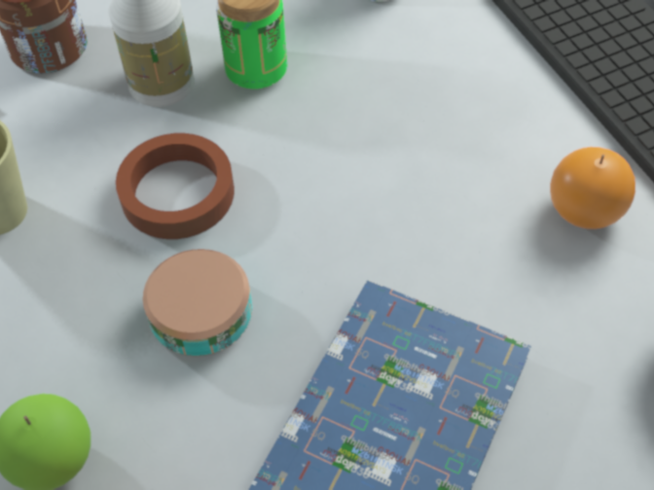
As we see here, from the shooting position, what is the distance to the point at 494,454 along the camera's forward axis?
2.313ft

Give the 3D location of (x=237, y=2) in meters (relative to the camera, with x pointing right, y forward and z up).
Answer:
(-0.079, 0.845, 0.216)

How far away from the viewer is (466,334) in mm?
741

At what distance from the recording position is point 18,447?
2.134ft

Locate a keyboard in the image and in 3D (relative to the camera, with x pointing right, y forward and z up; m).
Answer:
(653,100), at (0.304, 0.883, 0.134)

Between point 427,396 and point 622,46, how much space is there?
430 millimetres

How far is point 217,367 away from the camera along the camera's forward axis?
75.1 centimetres

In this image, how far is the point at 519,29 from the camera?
959mm

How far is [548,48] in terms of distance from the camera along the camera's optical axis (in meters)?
0.929

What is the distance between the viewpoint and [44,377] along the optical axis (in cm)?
74.8

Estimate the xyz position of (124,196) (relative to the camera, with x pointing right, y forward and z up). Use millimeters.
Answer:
(-175, 820, 42)

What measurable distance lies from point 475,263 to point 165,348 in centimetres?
26.7

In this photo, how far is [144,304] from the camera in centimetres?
74.8

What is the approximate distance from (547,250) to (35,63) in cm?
51.8

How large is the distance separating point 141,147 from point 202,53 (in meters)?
0.151
